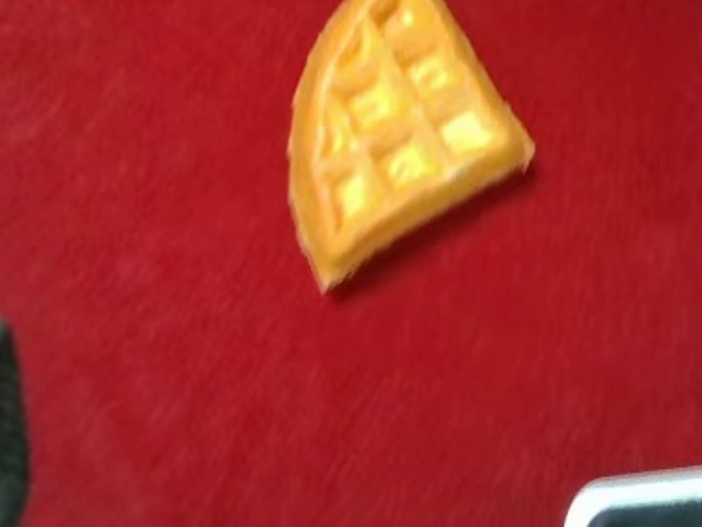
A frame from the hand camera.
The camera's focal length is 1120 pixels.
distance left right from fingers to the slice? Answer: Left 0.3 in.
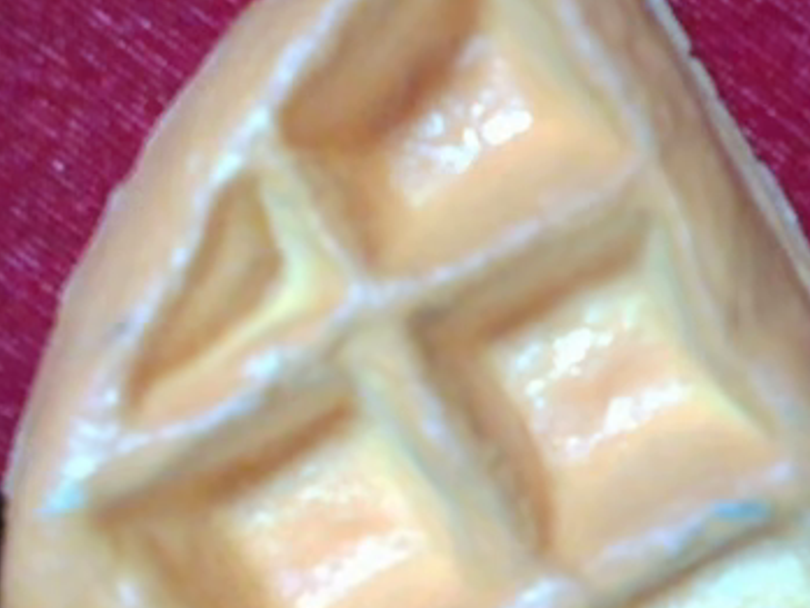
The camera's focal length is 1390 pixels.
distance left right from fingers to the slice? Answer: Left 0.3 in.
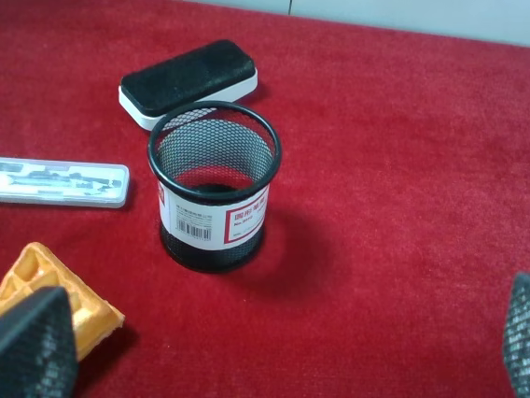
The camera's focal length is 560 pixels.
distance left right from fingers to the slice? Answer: Left 6.2 in.
